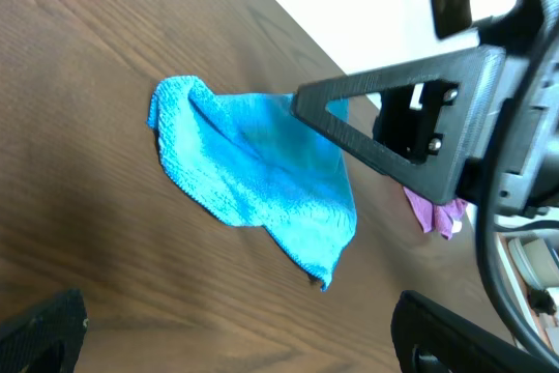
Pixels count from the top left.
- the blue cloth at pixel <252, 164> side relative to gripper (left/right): right
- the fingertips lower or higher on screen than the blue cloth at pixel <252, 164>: lower
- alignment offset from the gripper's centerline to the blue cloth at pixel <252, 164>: right: 0.016 meters, down: 0.052 meters
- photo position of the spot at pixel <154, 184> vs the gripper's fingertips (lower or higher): higher
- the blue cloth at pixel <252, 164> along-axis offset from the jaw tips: 0.233 meters
